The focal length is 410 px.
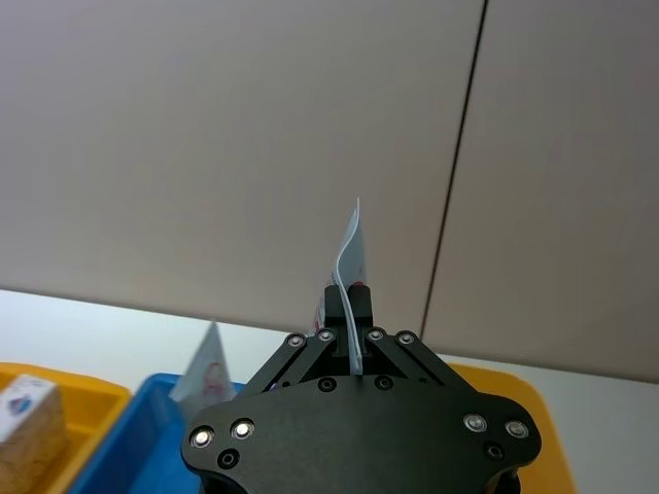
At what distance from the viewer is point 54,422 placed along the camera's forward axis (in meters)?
0.363

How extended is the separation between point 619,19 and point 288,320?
47.8 cm

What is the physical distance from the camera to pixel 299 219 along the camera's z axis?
0.480 meters

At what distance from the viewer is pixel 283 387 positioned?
0.132m

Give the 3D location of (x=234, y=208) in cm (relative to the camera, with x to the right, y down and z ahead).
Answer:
(-11.6, -4.3, 48.4)

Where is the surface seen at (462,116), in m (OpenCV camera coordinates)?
(0.133, -0.130, 0.408)

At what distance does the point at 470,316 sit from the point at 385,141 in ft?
0.802

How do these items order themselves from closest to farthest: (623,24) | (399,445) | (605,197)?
(399,445) → (623,24) → (605,197)

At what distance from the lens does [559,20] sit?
1.182ft

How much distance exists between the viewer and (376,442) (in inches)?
4.08

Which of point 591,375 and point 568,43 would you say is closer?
point 568,43

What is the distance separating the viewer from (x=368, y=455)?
0.330ft

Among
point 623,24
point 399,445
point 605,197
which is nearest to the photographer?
point 399,445

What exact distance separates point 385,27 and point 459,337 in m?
0.376

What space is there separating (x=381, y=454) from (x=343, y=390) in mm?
22

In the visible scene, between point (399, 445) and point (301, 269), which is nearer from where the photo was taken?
point (399, 445)

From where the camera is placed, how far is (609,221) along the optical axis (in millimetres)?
431

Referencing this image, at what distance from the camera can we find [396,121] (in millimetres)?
418

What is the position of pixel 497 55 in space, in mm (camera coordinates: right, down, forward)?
(157, -179, 379)

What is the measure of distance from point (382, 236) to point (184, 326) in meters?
0.312

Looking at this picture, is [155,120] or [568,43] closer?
[568,43]

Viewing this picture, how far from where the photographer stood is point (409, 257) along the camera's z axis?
1.575 feet

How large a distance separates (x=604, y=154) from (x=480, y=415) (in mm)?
395
